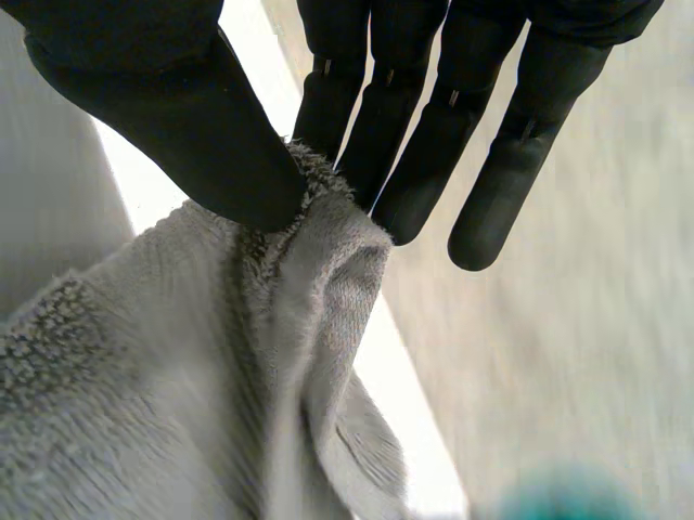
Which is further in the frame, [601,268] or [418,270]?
[418,270]

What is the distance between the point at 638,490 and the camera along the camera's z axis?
50.2 centimetres

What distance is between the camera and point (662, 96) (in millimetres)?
500

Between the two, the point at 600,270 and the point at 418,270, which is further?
the point at 418,270

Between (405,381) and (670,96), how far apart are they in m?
0.47

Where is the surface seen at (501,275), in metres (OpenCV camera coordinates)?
(0.212, 0.026, 0.571)

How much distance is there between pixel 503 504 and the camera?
0.56 m

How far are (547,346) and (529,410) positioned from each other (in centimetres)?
8.7

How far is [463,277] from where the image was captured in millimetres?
592

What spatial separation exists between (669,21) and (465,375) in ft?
1.64

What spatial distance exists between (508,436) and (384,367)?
19.5 cm

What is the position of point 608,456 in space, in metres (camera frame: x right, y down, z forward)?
(0.323, 0.244, 0.515)

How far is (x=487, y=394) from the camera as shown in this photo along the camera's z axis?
57.6 centimetres

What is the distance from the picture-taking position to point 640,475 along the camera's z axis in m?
0.50

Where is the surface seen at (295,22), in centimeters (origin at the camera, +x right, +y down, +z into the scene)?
(-8.0, -39.4, 71.3)

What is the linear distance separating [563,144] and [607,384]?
303 millimetres

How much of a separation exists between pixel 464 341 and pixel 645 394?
216mm

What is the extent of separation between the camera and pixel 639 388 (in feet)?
1.65

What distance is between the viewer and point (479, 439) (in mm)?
579

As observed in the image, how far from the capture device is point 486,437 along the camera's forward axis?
0.58 m
